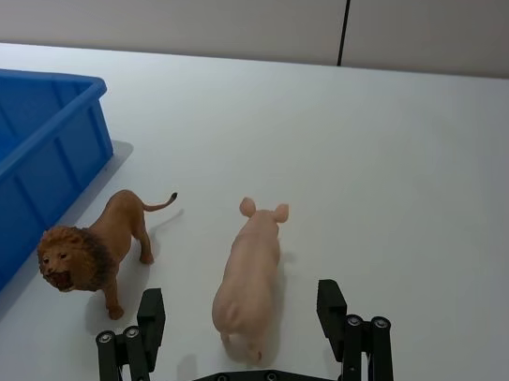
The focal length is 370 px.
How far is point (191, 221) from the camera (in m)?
0.29
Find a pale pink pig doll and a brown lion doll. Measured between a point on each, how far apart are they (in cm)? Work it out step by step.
Pale pink pig doll: at (250, 271), depth ~ 18.8 cm
Brown lion doll: at (96, 242), depth ~ 19.2 cm
Gap across the image ~ 8.2 cm
Depth gap = 19.2 - 18.8 = 0.4 cm
Distance = sqrt(gap across the image**2 + depth gap**2) = sqrt(8.2**2 + 0.4**2) = 8.2 cm
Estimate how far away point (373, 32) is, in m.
0.44
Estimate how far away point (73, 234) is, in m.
0.18
